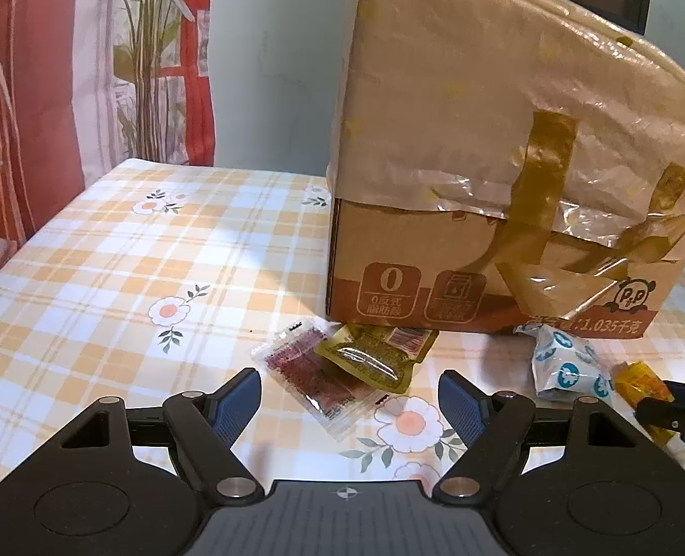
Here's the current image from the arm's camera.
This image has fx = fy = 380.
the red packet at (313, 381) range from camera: 215mm.
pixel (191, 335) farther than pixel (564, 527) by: 190mm.
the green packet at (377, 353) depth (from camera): 226mm.
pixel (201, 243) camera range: 319mm.
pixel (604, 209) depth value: 192mm.
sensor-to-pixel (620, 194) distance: 186mm.
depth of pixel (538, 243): 205mm.
